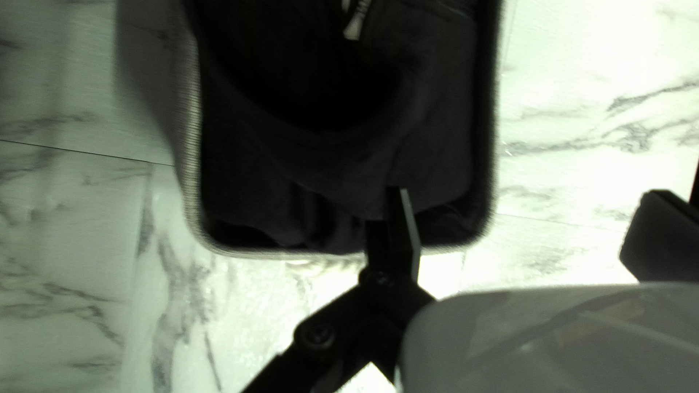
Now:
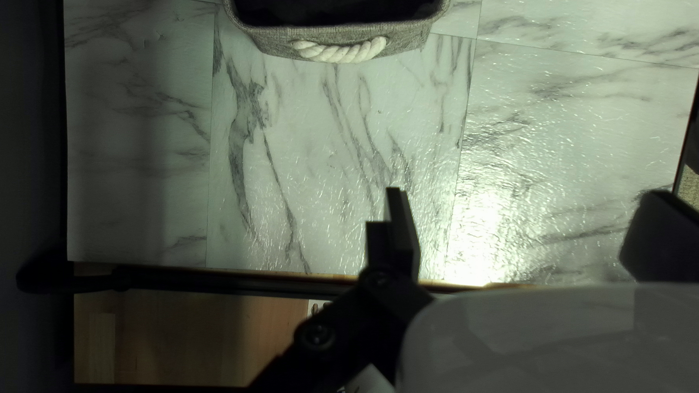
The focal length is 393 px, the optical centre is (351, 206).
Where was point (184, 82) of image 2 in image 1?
[89, 268]
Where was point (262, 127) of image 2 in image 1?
[204, 321]
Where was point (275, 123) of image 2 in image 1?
[222, 316]
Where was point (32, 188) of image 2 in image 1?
out of view
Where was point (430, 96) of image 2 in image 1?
[420, 275]
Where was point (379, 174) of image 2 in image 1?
hidden
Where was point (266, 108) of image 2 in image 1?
[211, 297]
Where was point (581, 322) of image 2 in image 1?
on the gripper
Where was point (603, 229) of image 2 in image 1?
out of view
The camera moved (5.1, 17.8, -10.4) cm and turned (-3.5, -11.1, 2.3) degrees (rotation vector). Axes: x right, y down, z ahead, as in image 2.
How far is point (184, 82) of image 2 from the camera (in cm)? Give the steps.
In image 1: (89, 268)
Lens distortion: small
Without the rotation = (89, 268) rotated by (3.5, 11.1, -2.3) degrees = (191, 247)
Parallax in y = 247 - 82 = 165 px
Pixels from centre = 247 - 206 = 41 px
Depth = (focal length · move down - pixels from centre · move ahead) / parallax = (393 · 17.8 - 41 · (-10.4)) / 165 = (6995.4 - (-426.4)) / 165 = 7421.8 / 165 = 45.0 cm
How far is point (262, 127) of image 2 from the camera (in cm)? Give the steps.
In image 1: (204, 321)
Lens distortion: small
Without the rotation = (204, 321) rotated by (3.5, 11.1, -2.3) degrees = (291, 294)
Parallax in y = 294 - 127 = 167 px
Pixels from centre = 294 - 206 = 88 px
Depth = (focal length · move down - pixels from centre · move ahead) / parallax = (393 · 17.8 - 88 · (-10.4)) / 167 = (6995.4 - (-915.2)) / 167 = 7910.6 / 167 = 47.4 cm
